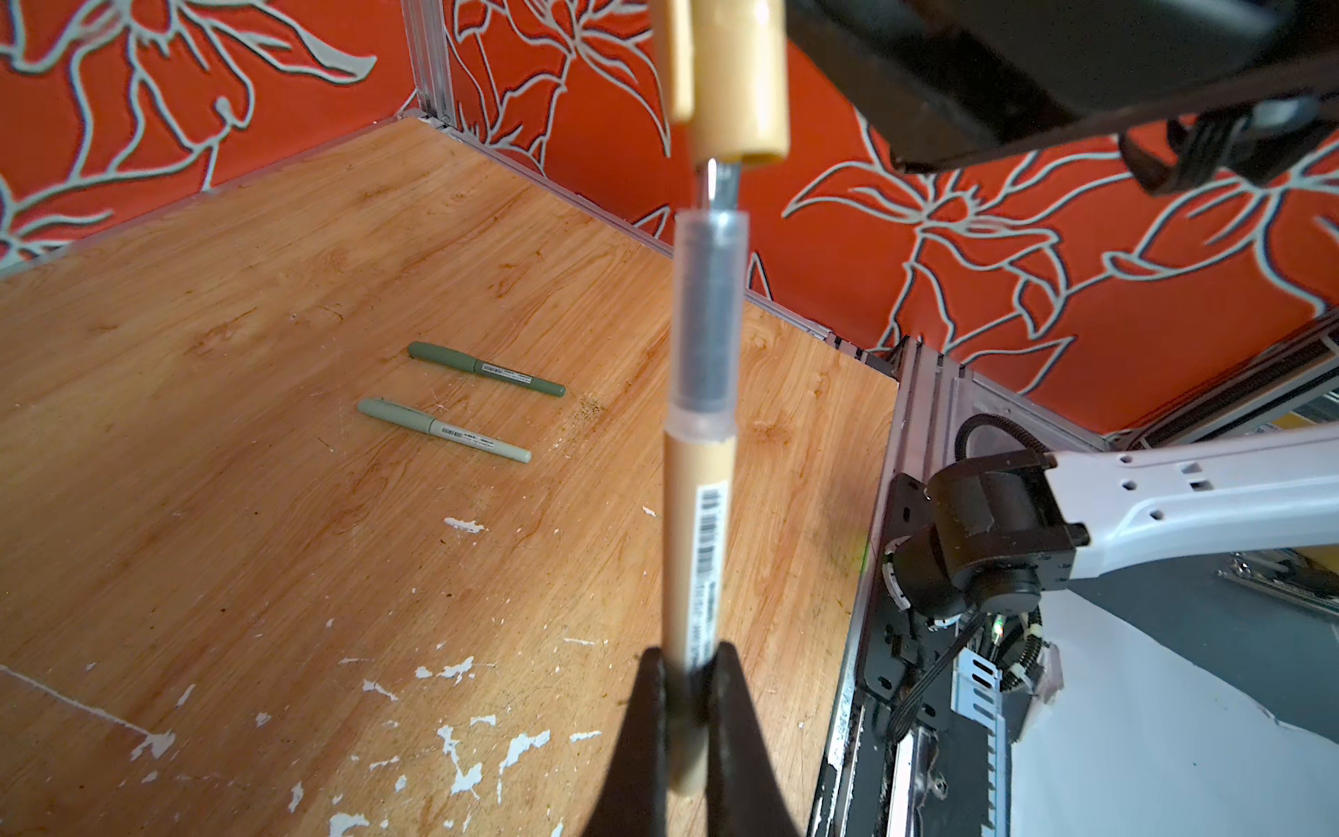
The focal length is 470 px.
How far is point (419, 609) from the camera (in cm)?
31.0
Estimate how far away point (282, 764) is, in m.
0.255
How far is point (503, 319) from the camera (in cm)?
46.6
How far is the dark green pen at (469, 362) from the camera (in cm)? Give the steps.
Actual size: about 14.1 cm
Opposite edges: (408, 346), (565, 389)
Apparent size = sqrt((565 - 408)^2 + (389 - 346)^2) = 163 px
Distance = focal length * actual size / apparent size = 470 * 14.1 / 163 = 40.7 cm
